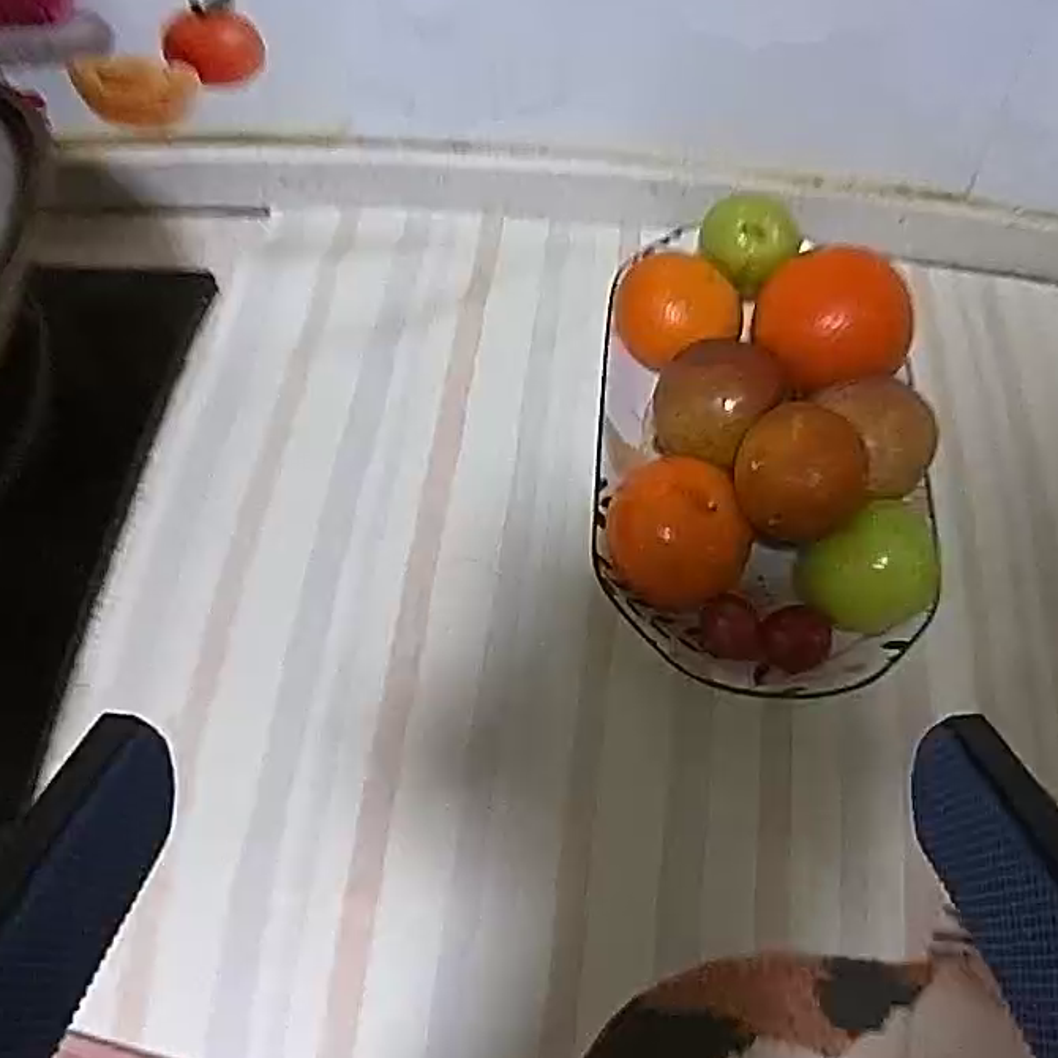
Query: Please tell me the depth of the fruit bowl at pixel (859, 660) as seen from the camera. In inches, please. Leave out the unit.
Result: 15.1
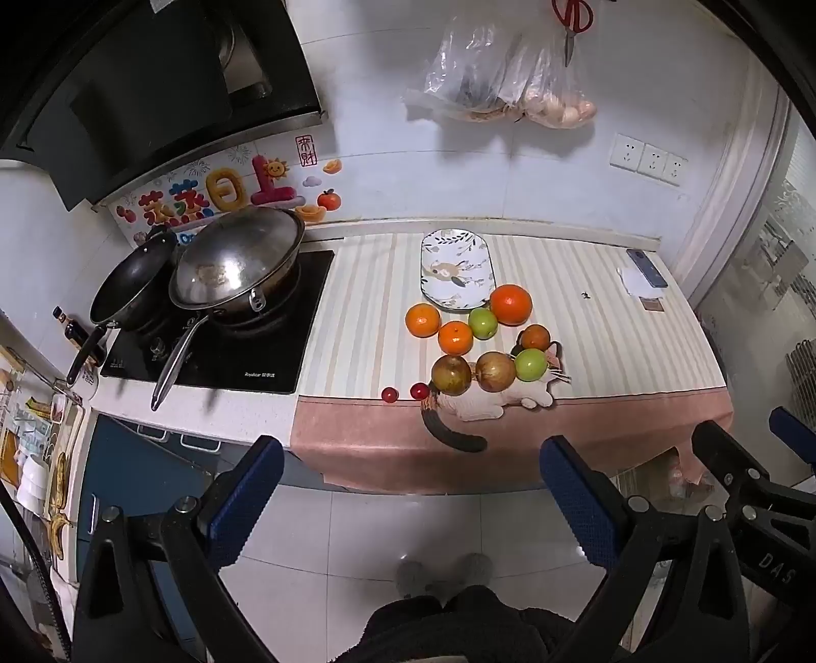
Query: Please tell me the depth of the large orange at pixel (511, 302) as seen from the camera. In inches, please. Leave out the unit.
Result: 22.0
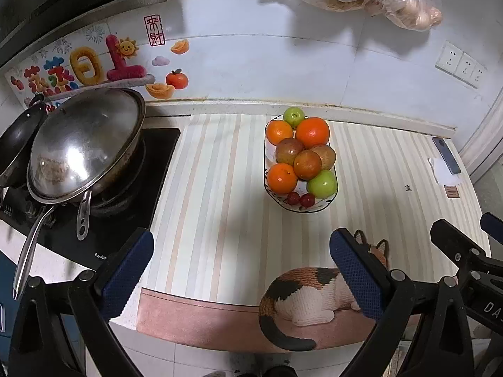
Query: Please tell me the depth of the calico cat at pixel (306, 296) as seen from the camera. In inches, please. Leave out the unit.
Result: 12.6
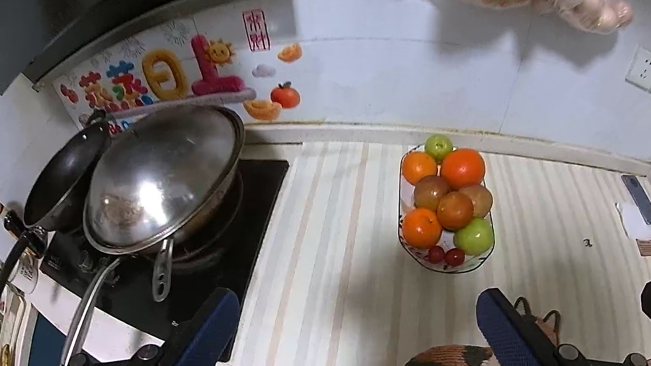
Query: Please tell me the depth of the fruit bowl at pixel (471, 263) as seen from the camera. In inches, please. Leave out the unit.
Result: 16.2
